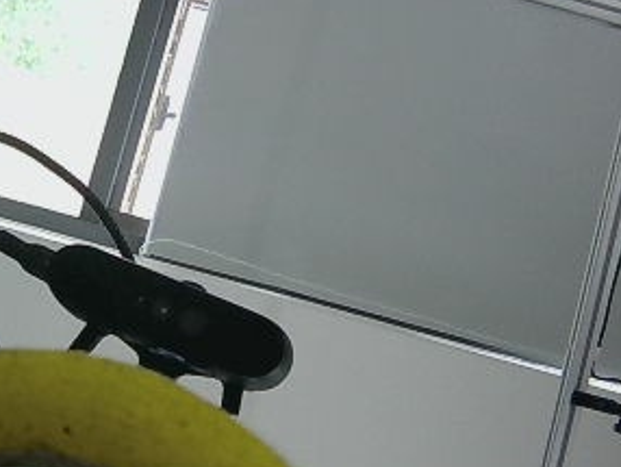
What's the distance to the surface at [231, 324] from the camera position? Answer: Approximately 0.3 m.
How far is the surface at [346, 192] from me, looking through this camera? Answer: Approximately 2.6 m.
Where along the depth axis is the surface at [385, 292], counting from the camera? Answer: Approximately 2.6 m.
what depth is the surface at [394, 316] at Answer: Approximately 2.6 m.
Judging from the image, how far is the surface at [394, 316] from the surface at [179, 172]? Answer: Approximately 0.7 m.
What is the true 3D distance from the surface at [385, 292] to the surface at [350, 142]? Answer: Approximately 0.4 m.
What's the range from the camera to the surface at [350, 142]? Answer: Approximately 2.6 m.
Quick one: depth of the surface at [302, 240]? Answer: Approximately 2.6 m.
